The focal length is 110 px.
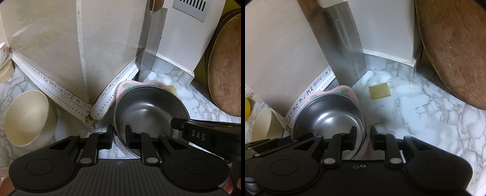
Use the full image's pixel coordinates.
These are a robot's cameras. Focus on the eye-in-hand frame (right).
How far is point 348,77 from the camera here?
0.262 metres

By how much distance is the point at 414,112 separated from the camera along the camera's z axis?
0.715 ft

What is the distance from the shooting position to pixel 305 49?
0.164 metres

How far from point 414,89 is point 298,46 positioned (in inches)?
10.28

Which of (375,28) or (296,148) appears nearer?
(296,148)

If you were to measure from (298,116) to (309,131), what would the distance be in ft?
0.111

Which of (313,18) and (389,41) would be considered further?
(389,41)

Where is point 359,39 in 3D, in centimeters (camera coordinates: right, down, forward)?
(-1.0, -14.4, 23.0)

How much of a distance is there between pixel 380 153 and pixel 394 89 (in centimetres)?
15.0

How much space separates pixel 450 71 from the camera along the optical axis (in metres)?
0.165

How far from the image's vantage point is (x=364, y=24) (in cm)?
20.1

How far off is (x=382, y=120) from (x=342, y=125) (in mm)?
84

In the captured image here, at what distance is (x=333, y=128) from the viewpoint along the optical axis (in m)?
0.181

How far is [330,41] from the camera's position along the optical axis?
18.2cm

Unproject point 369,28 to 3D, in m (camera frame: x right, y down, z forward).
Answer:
(0.013, -0.161, 0.205)

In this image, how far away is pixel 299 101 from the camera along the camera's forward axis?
19.8 centimetres

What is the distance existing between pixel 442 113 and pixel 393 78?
0.148m

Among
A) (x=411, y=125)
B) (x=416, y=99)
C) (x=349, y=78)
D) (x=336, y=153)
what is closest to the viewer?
(x=336, y=153)

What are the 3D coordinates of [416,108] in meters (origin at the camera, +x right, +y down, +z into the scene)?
(0.114, 0.013, 0.222)

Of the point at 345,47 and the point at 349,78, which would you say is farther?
the point at 349,78

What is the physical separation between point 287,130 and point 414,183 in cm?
22.9

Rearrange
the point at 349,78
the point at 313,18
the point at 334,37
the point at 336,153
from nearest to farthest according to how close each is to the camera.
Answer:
the point at 336,153, the point at 313,18, the point at 334,37, the point at 349,78

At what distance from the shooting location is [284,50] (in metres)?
0.131
